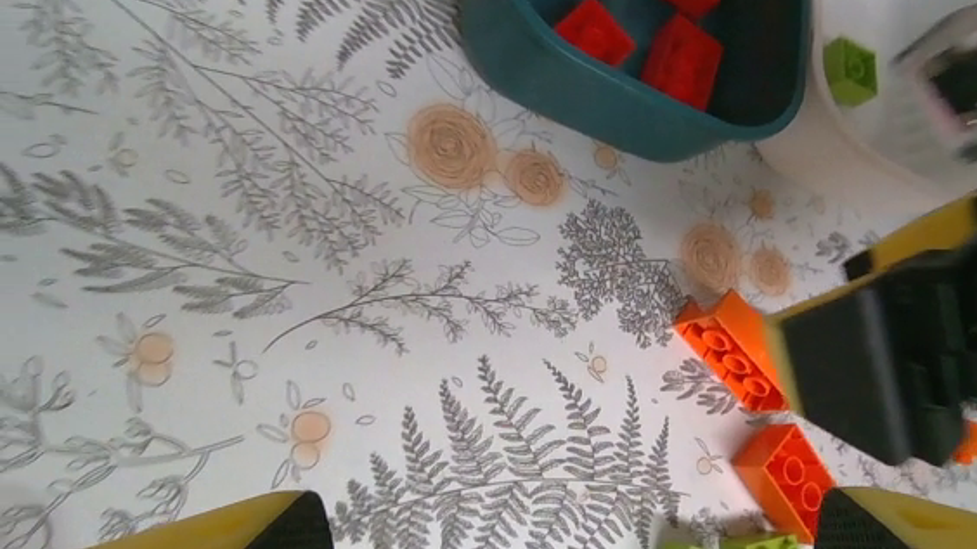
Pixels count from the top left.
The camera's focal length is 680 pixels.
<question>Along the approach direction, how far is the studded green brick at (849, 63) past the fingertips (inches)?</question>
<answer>14.0</answer>
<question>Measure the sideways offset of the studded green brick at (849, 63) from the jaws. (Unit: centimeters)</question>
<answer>right 17.4</answer>
